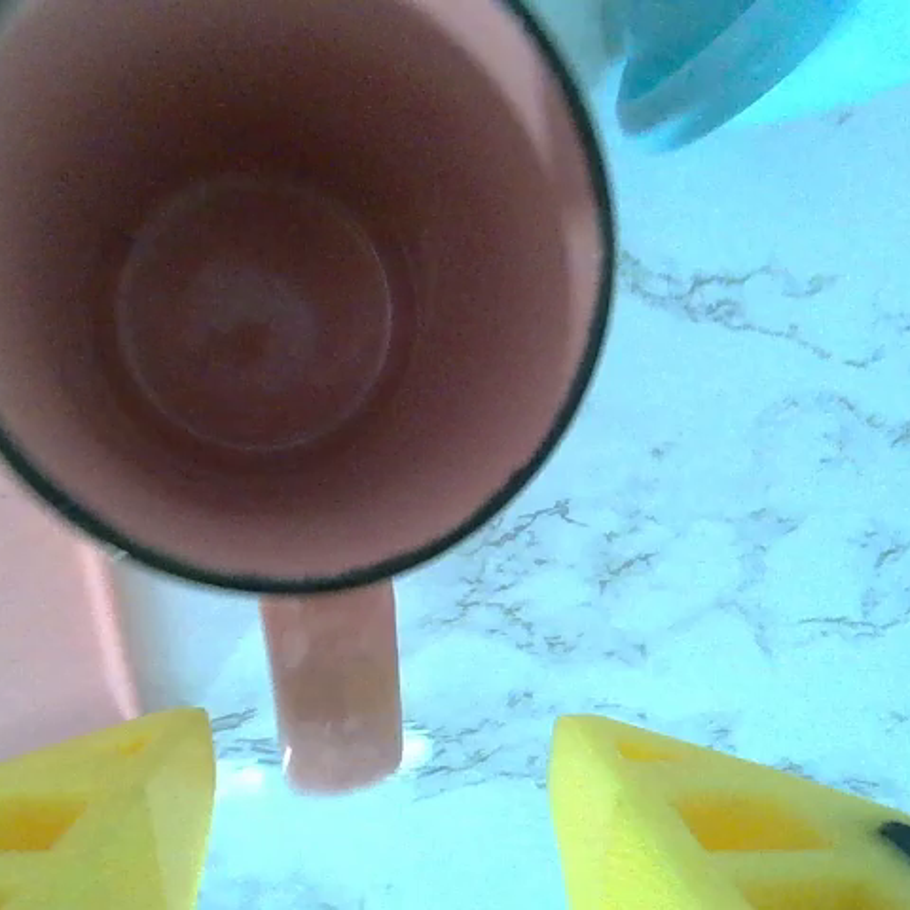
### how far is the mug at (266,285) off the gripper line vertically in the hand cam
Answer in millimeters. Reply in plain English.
Go 32 millimeters up.

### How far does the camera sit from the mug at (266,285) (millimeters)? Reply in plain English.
Its depth is about 195 millimeters.

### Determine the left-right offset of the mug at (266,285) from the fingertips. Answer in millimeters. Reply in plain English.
I'd say 31 millimeters to the left.

